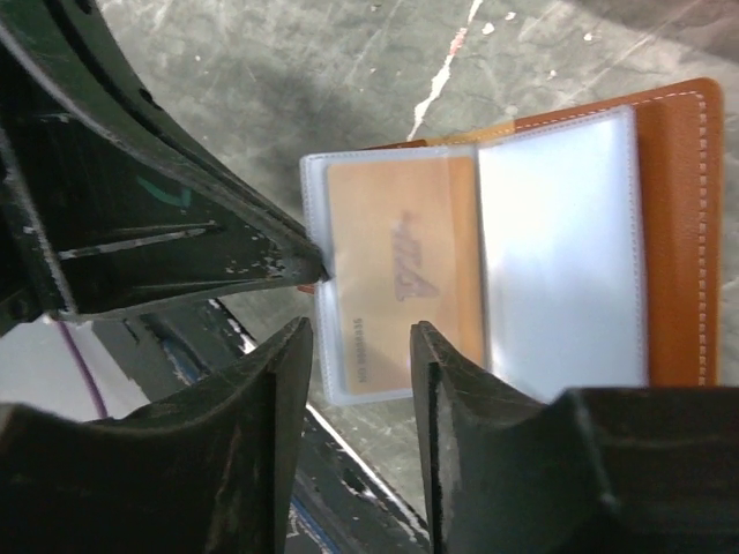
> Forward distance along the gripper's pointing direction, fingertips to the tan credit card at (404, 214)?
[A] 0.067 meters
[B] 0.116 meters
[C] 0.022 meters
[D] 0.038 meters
D
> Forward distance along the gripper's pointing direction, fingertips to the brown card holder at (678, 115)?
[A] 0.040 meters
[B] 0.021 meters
A
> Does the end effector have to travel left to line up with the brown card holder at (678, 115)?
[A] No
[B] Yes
A
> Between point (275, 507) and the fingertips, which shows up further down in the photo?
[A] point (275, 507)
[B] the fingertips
A
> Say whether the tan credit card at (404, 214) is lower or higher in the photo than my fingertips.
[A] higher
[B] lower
A
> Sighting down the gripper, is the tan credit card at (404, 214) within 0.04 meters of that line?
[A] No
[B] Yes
B
